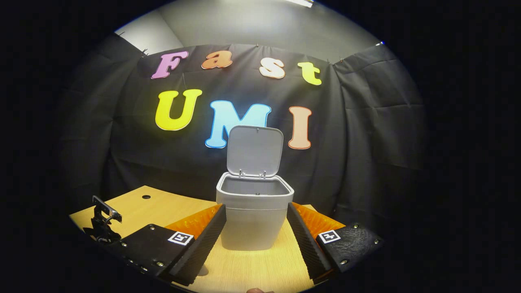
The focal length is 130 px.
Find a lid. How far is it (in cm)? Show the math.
Position in the image: (254, 141)
Endpoints: (227, 149), (281, 153)
Span in the image = √((281 − 227)² + (153 − 149)²) = 54 px
Real span ≈ 19.1 cm
Depth = focal length × real span ÷ span in the image = 130 × 19.1 ÷ 54 = 46.0 cm
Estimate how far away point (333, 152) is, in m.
0.783
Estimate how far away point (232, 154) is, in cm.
43.7
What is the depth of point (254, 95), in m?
0.715
